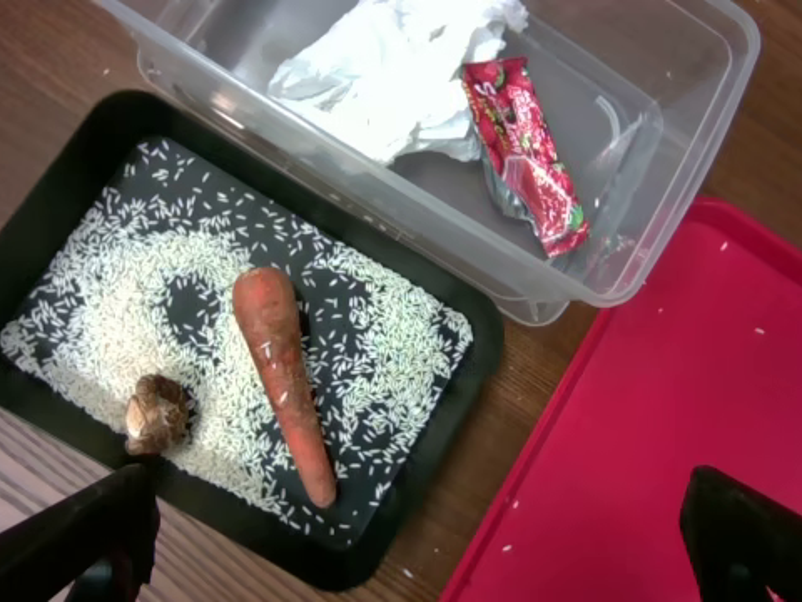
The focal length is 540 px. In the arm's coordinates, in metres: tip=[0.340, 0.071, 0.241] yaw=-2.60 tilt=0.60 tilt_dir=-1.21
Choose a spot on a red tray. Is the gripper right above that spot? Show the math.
Red tray: pixel (717, 370)
Where the gripper would land: (372, 409)
Error right in the picture ≈ 0.236 m
Error up in the picture ≈ 0.026 m
Picture right, in the arm's axes = (cos(yaw), sin(yaw)) = (cos(-2.60), sin(-2.60)) = (-0.857, -0.516)
Picture up, in the arm's axes = (-sin(yaw), cos(yaw)) = (0.516, -0.857)
Move = error right * picture right + error up * picture up = 0.236 * (-0.857, -0.516) + 0.026 * (0.516, -0.857) = (-0.189, -0.144) m
Goal = tip + move = (0.340, 0.071) + (-0.189, -0.144) = (0.151, -0.073) m
Length of the move = sqrt((-0.189)^2 + (-0.144)^2) = 0.238 m
Lined up (within 0.02 m)? 0.238 >= 0.02, so no
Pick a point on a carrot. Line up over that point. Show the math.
Carrot: pixel (264, 301)
Where the gripper would land: (372, 409)
Error right in the picture ≈ -0.063 m
Error up in the picture ≈ 0.061 m
Picture right, in the arm's axes = (cos(yaw), sin(yaw)) = (cos(-2.60), sin(-2.60)) = (-0.857, -0.516)
Picture up, in the arm's axes = (-sin(yaw), cos(yaw)) = (0.516, -0.857)
Move = error right * picture right + error up * picture up = -0.063 * (-0.857, -0.516) + 0.061 * (0.516, -0.857) = (0.085, -0.020) m
Goal = tip + move = (0.340, 0.071) + (0.085, -0.020) = (0.425, 0.051) m
Length of the move = sqrt(0.085^2 + (-0.020)^2) = 0.087 m
Lined up before the move (within 0.02 m)? 0.087 >= 0.02, so no
